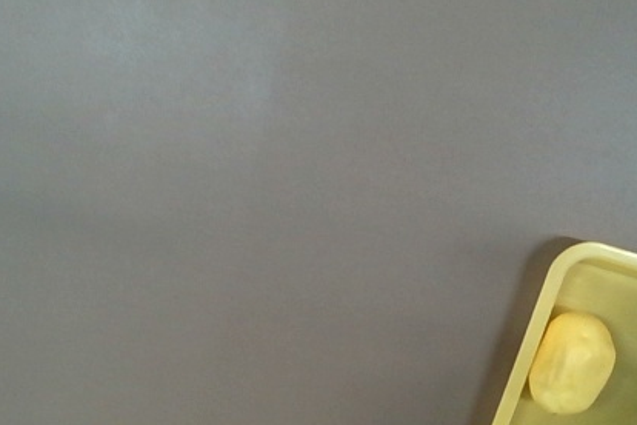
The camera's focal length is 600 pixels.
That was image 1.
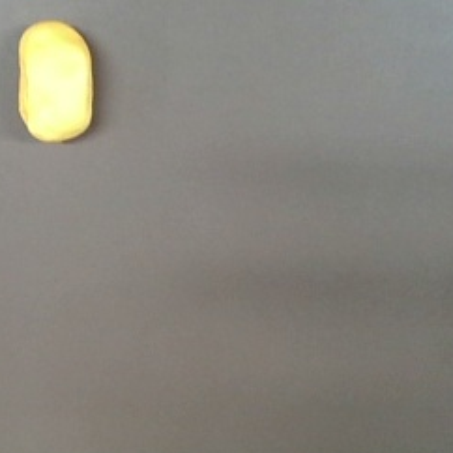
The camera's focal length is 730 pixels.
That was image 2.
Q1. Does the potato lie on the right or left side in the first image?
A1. right

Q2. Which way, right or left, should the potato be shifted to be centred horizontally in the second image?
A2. right

